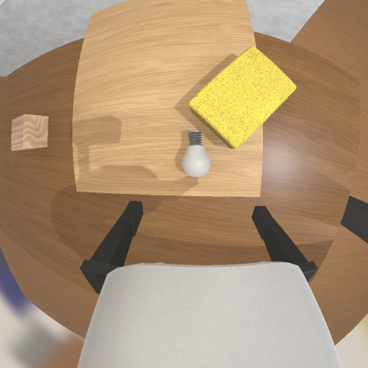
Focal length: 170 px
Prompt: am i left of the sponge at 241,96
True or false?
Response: true

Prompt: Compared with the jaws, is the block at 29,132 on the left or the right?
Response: left

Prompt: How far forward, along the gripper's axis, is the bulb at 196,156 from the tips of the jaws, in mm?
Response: around 79 mm

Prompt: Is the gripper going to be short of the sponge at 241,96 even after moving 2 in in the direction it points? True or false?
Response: true

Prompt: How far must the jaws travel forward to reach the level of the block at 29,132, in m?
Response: around 0.107 m

